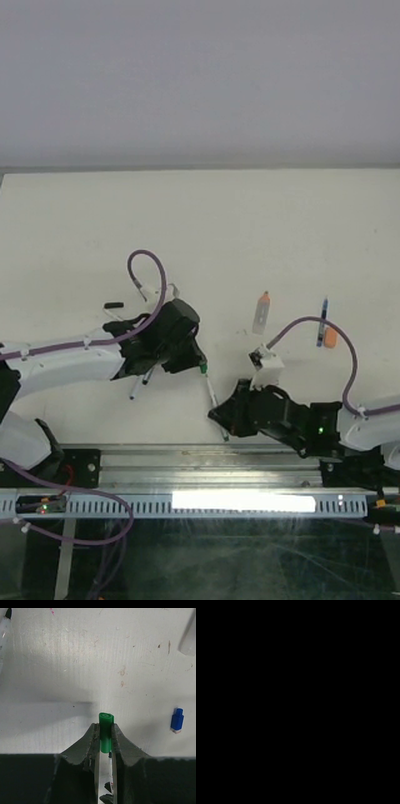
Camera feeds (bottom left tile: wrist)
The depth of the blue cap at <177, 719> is 23.7 cm.
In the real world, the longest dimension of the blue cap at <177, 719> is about 3.4 cm.
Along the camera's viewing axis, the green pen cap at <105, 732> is 14.2 cm out.
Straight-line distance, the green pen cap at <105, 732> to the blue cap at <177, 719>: 14.3 cm.
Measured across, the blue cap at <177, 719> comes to 1.6 cm.
